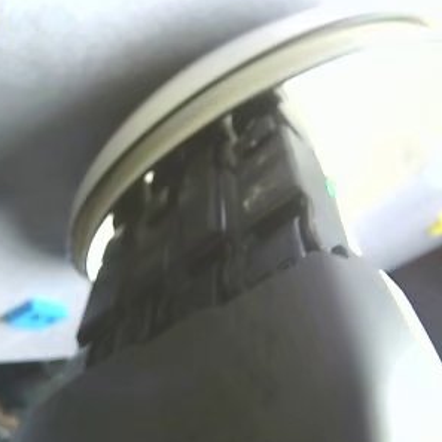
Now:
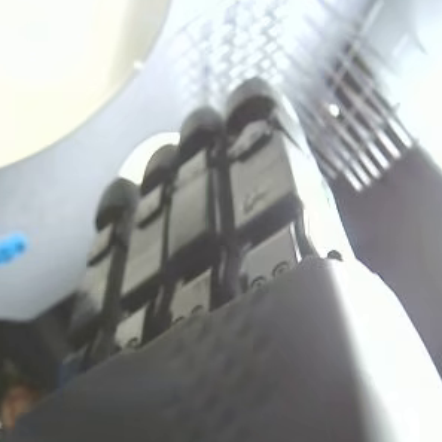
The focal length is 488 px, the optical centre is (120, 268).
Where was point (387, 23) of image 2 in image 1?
out of view
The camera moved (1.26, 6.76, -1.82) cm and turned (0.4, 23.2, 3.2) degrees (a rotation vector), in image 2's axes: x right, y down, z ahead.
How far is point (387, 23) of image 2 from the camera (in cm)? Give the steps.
Match in image 1: out of view, so can't triangulate
Depth by eye ≈ 56.3 cm
